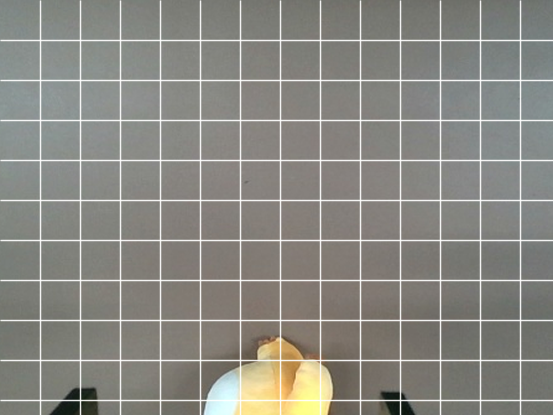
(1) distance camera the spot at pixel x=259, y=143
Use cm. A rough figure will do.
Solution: 53cm.
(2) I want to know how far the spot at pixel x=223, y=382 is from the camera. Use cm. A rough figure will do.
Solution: 48cm.
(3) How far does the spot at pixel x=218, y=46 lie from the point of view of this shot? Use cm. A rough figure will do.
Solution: 52cm.
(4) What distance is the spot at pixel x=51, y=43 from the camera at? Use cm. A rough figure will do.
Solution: 52cm.
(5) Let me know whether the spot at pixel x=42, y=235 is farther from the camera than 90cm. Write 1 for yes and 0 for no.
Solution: 0
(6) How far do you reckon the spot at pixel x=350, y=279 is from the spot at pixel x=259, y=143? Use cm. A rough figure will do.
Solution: 18cm.
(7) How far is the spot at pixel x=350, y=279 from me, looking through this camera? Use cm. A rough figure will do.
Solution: 54cm.
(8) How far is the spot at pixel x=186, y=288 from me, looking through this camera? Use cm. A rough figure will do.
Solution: 54cm.
